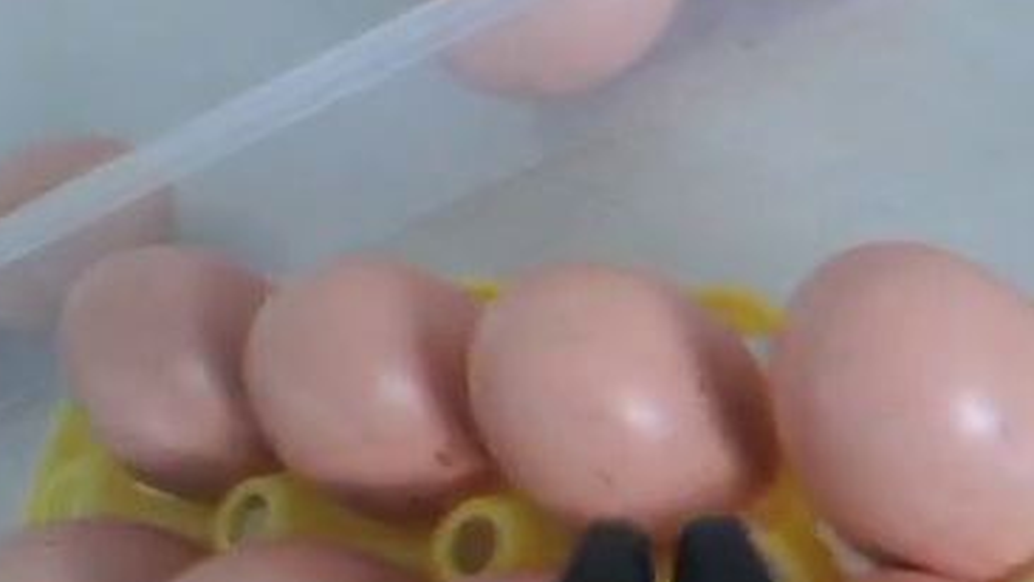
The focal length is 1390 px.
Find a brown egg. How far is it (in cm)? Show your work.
Position in the image: (939, 428)
Opposite edges: (831, 260), (1033, 563)
Apparent size = √((1033 - 831)² + (563 - 260)²) = 364 px
Real size ≈ 4.7 cm
Depth = focal length · real size / apparent size = 1390 · 4.7 / 364 = 17.9 cm
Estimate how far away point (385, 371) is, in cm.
22.1
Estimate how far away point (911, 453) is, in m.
0.17
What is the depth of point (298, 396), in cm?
22.3
